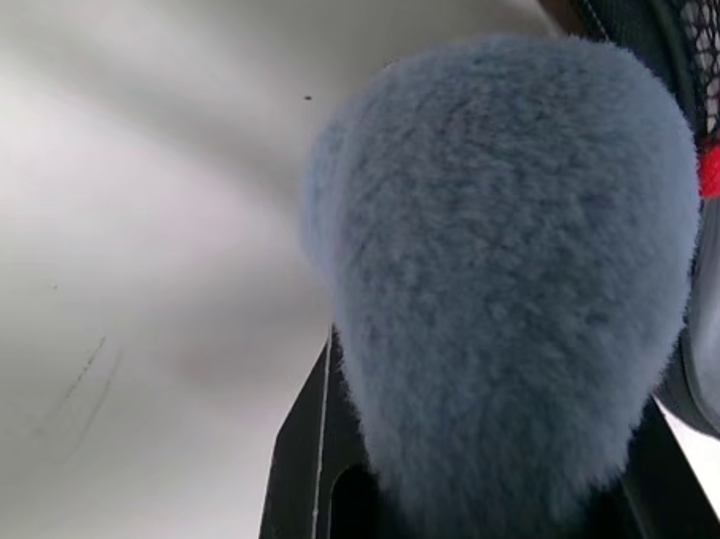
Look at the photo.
Could you check if the spot at pixel (134, 289) is closer to the camera than 20 centimetres? (yes/no)
=> Yes
Could you check if the spot at pixel (359, 238) is closer to the camera than 10 centimetres? (yes/no)
=> Yes
Could you check if the spot at pixel (75, 103) is closer to the camera than 6 centimetres? (yes/no)
=> No
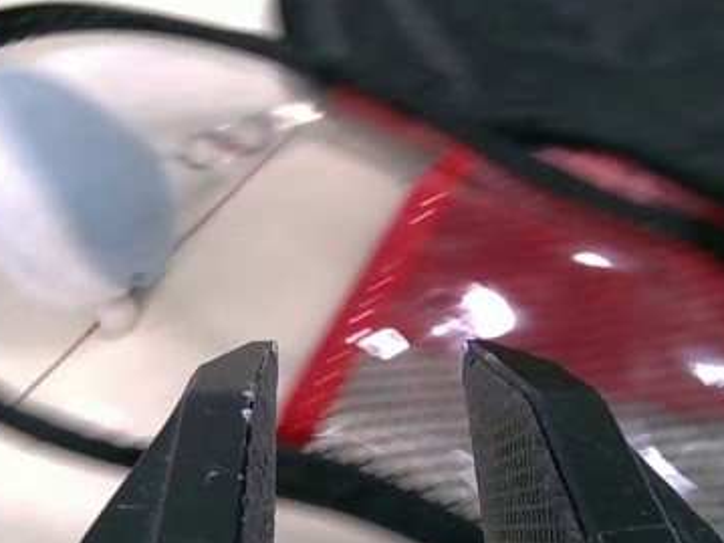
Could you check if the spot at pixel (329, 166) is closer to the camera than 20 centimetres? (yes/no)
=> No
Could you check if the spot at pixel (680, 338) is closer to the camera than 46 centimetres? (yes/no)
=> Yes
Could you check if the spot at pixel (517, 83) is closer to the camera than 20 centimetres? (yes/no)
=> No
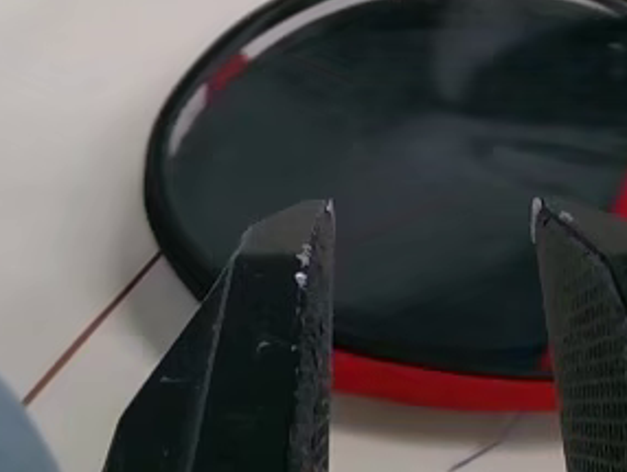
Could you check if the spot at pixel (1, 5) is closer to the camera than 19 centimetres? (yes/no)
=> No
Could you check if the spot at pixel (27, 308) is closer to the camera than 10 centimetres? (yes/no)
=> No
Could you check if the spot at pixel (117, 453) is closer to the camera than 13 centimetres? (yes/no)
=> Yes
